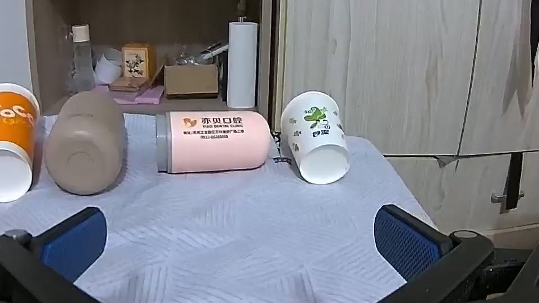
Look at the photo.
If a vertical line swept across the image from right to left, which would it hit last: the white paper cup located at (313, 131) or the brown cup located at (85, 144)? Answer: The brown cup.
To push the white paper cup located at (313, 131) closer to the orange paper cup located at (4, 114), which way in the camera image should the gripper shove it, left or right? Answer: Left.
Gust hitting the brown cup located at (85, 144) on its centre-facing side: would it move right or left in the photo? Answer: Left.
Which border of the image, left or right, is nearer to the orange paper cup located at (4, 114)? Answer: Left.
